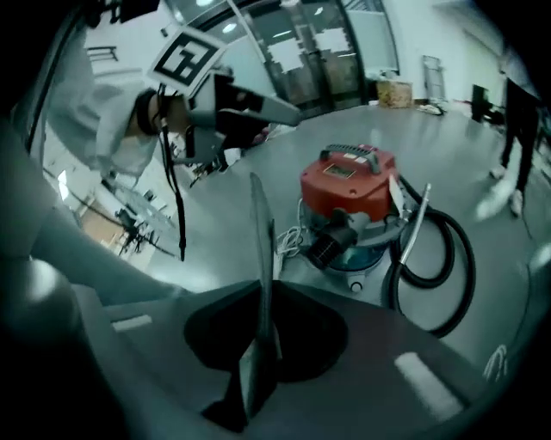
Which is farther out, the point at <339, 117> or the point at <325, 138>?
Answer: The point at <339, 117>.
Can you tell how far the point at <228, 224> is from the camera? In m, please.
Answer: 1.10 m.
Along the viewing direction, how far away is the point at <238, 177>? In m, please.
Answer: 1.65 m.
is the point at <228, 161> further away than 0.8 m from cam
(Y/N)
Answer: Y.
Let me know whether the point at <281, 142> is farther from the camera than 3 m. (Y/N)
Answer: N.
Is the point at <242, 165> more than 3 m from where the picture was taken? (Y/N)
Answer: N.
I need the actual distance from the point at <325, 138> to the point at <228, 161>, not the on-screen one. In m, please.
Answer: 1.53 m.
Any idea how far the point at <339, 117> is from the point at <242, 165>? In m, please.
Answer: 1.80 m.
